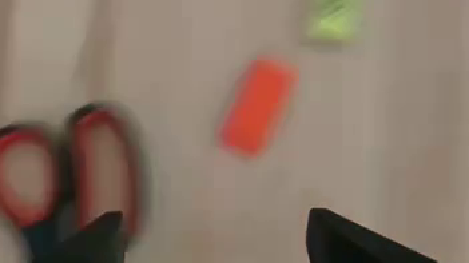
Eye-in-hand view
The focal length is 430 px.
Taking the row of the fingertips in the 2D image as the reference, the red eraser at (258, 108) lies above it.
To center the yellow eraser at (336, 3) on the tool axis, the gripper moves 7 cm right and 5 cm up.
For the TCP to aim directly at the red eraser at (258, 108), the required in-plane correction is 3 cm right and 0 cm up.
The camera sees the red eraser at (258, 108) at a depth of 21 cm.
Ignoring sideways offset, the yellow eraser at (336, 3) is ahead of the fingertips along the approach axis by 13 cm.
